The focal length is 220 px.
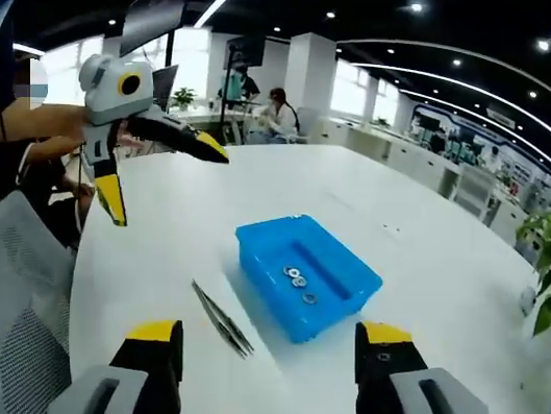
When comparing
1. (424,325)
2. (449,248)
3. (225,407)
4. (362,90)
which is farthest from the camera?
(362,90)

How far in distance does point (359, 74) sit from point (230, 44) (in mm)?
4541

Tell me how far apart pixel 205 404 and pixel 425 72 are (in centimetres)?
584.0

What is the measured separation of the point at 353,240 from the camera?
1.305ft

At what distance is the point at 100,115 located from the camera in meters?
0.157

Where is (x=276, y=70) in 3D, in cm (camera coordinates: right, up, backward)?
(3.4, 303.1, -421.3)

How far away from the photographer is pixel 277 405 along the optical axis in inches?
5.53

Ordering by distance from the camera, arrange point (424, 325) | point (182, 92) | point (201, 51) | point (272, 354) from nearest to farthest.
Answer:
1. point (272, 354)
2. point (424, 325)
3. point (182, 92)
4. point (201, 51)

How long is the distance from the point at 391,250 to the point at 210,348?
0.357 m

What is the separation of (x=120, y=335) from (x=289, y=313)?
19.3 cm

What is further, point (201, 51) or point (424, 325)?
point (201, 51)

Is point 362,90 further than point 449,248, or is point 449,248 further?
point 362,90

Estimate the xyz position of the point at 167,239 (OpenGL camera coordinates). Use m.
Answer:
(-0.179, -0.051, -0.330)

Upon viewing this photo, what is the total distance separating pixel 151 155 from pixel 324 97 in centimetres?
428.6

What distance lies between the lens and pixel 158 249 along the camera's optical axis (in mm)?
305

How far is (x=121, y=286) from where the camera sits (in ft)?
0.746

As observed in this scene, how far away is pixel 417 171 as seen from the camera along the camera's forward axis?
217.4cm

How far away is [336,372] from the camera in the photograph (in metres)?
0.175

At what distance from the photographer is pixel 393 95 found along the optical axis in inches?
209.32

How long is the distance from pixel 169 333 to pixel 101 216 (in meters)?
0.387

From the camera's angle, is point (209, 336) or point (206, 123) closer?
point (209, 336)

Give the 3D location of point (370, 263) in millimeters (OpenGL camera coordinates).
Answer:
(162, -93, -343)

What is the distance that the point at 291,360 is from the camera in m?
0.186
